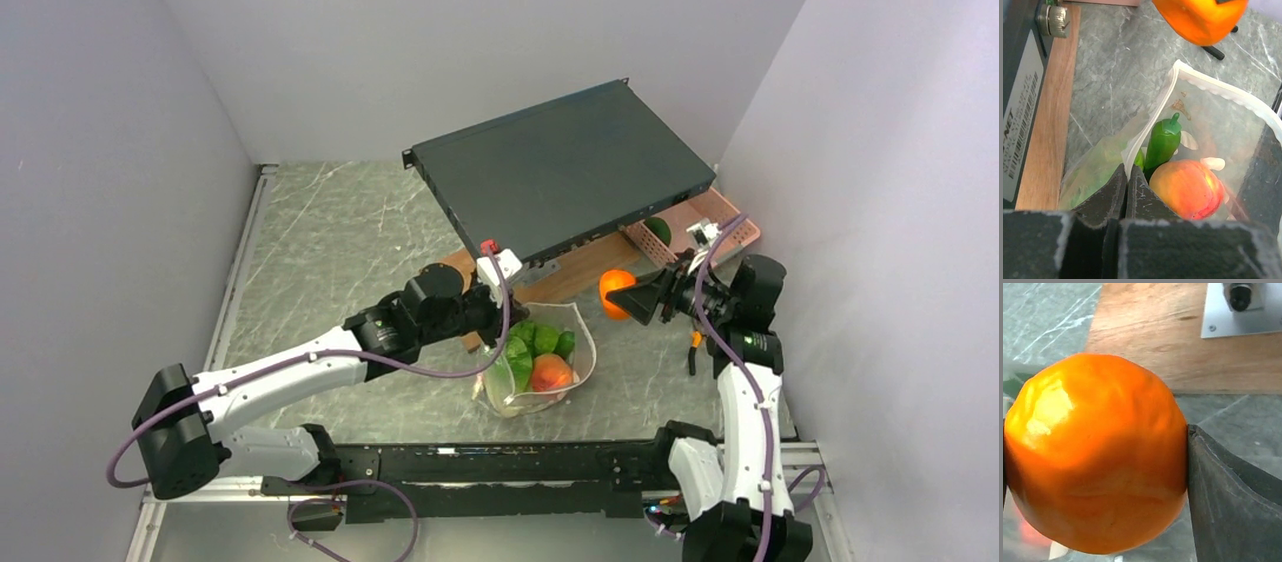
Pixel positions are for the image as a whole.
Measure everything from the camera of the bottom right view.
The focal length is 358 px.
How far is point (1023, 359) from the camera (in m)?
0.582
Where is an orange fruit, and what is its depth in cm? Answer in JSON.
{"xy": [1096, 454], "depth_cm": 11.5}
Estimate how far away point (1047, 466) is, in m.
0.115
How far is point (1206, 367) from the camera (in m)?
0.392
